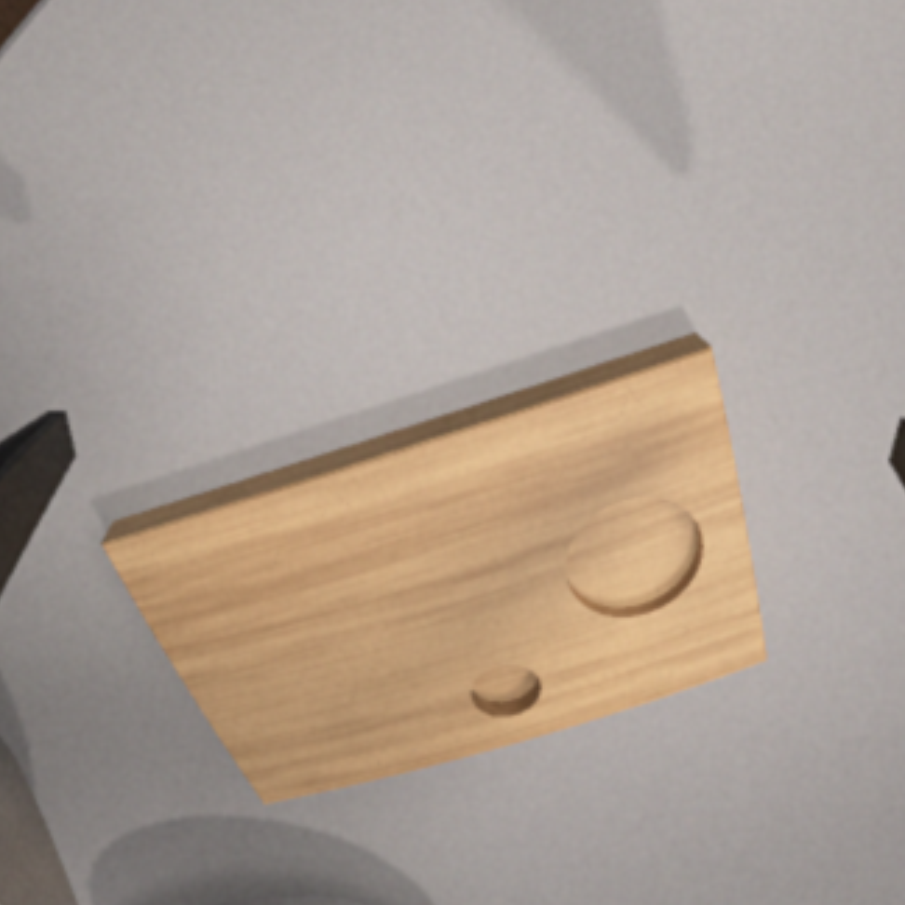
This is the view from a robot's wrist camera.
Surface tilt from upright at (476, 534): 90 deg
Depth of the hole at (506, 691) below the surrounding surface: 0.005 m
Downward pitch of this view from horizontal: 64 deg
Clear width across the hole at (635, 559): 0.026 m
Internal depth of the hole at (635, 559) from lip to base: 0.003 m
